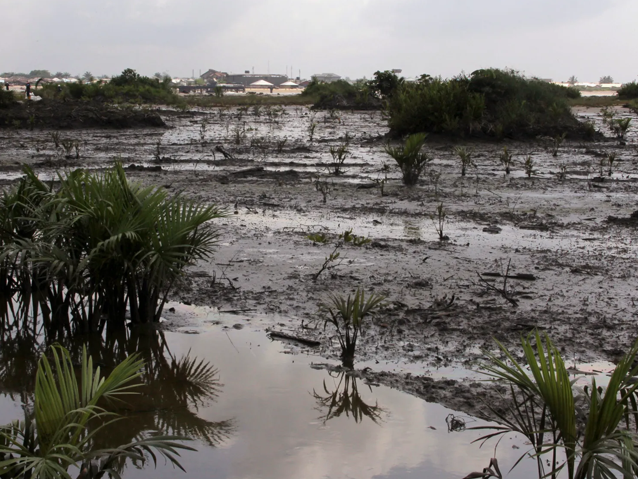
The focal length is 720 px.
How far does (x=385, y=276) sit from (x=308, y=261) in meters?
0.92

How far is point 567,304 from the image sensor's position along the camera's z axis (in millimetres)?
5986

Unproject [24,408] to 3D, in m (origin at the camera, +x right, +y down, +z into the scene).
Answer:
(-1.42, 0.81, 3.45)

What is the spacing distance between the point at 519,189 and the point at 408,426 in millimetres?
8904

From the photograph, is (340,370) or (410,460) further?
(340,370)

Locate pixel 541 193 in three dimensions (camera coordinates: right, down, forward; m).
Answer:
(3.61, -0.75, 11.88)

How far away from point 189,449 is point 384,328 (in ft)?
7.92

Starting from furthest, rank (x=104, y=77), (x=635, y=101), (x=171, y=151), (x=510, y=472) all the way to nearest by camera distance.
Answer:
(x=104, y=77)
(x=635, y=101)
(x=171, y=151)
(x=510, y=472)

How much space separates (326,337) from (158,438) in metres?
2.46

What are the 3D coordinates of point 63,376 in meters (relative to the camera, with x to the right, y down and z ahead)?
(-1.19, 0.64, 3.35)

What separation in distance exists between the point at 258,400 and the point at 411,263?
3.21 metres

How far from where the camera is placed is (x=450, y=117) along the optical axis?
19829 mm

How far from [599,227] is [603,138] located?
1282 cm

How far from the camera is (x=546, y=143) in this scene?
1965 centimetres

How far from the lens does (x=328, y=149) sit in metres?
18.4

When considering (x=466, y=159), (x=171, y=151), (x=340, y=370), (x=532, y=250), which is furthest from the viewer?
(x=171, y=151)

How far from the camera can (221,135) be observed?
2177cm

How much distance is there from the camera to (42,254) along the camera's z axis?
15.9ft

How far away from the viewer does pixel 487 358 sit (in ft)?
16.0

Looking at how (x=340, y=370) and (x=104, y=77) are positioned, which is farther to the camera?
(x=104, y=77)

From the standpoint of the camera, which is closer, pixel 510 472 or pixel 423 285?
pixel 510 472

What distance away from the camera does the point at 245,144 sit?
1931 cm

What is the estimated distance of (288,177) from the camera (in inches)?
519
